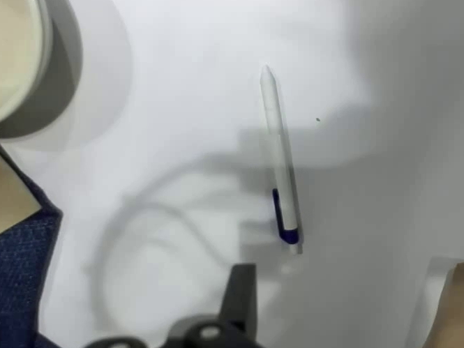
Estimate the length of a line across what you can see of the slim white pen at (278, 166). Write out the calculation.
Actual size ≈ 14.0 cm
Edges: (262, 71), (294, 251)
Size in pixels = √((294 - 262)² + (251 - 71)²) = 183 px
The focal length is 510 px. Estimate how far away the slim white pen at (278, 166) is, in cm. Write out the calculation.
Depth = focal length · actual size / size in pixels = 510 · 14.0 / 183 = 39.0 cm
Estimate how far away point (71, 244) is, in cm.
40.6
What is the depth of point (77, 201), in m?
0.394
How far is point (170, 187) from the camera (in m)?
0.392
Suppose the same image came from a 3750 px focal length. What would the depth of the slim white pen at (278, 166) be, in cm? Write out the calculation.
Depth = focal length · actual size / size in pixels = 3750 · 14.0 / 183 = 286.9 cm
